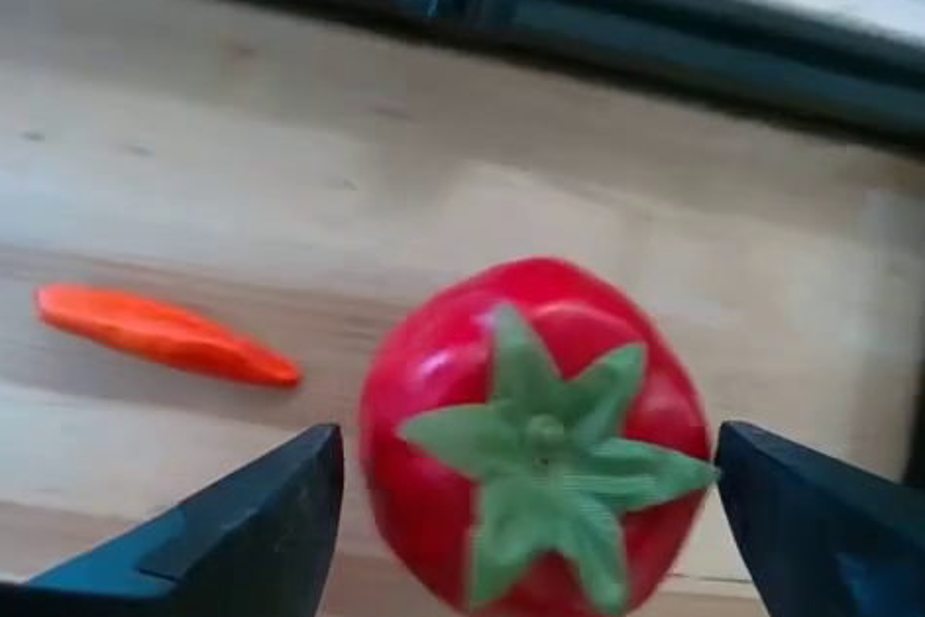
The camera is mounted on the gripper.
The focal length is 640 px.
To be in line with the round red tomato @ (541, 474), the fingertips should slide 2mm left.
